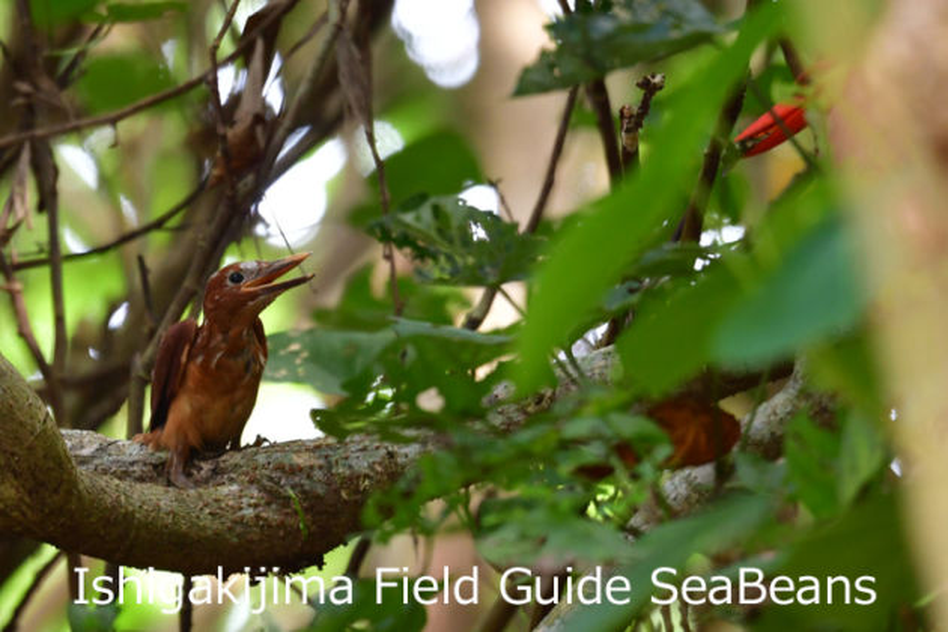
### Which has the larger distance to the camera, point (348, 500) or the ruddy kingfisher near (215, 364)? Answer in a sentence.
The farther one is the ruddy kingfisher near (215, 364).

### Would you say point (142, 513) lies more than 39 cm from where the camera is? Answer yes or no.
Yes

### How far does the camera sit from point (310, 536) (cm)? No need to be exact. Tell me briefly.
Approximately 94 cm.

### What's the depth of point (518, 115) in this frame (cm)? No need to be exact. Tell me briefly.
Approximately 164 cm.

